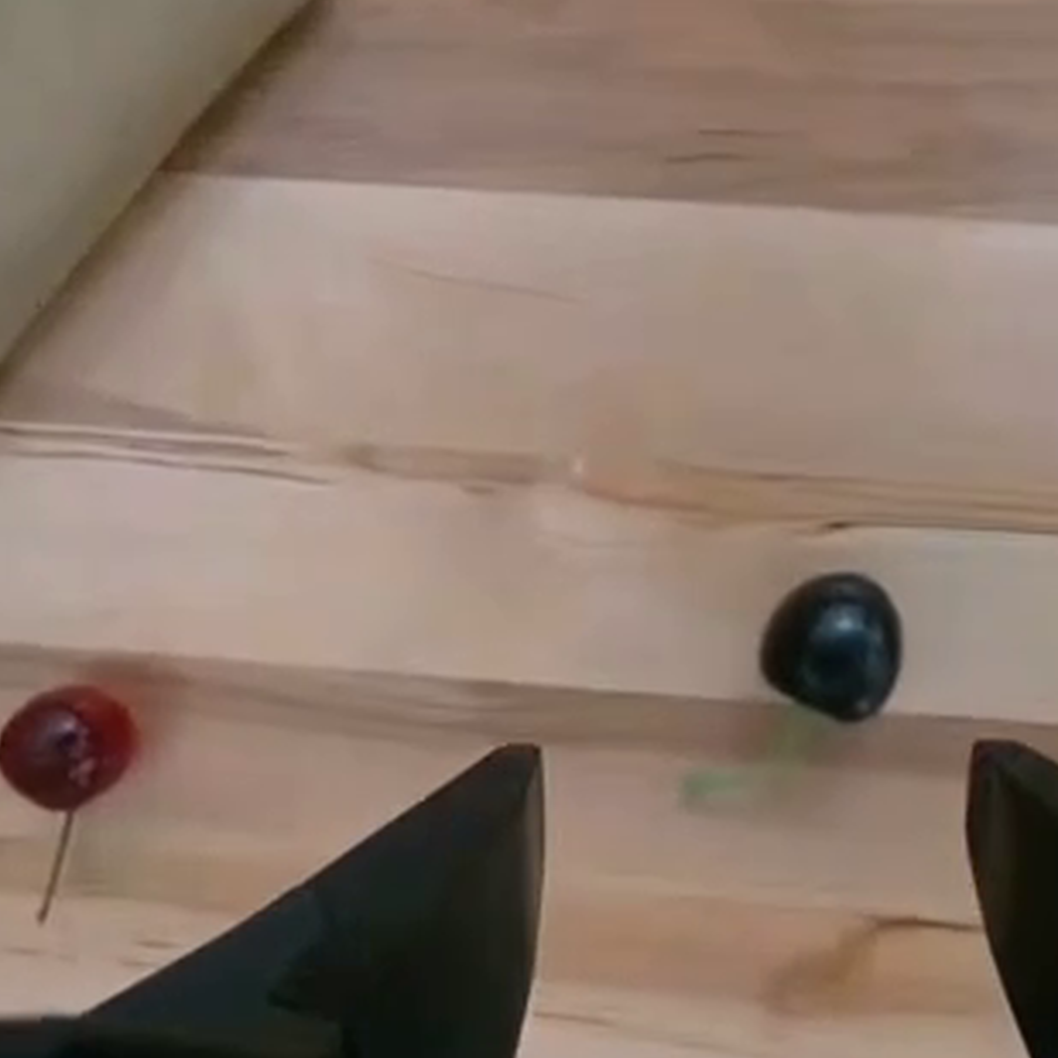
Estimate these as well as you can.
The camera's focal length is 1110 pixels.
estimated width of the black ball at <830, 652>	0.023 m
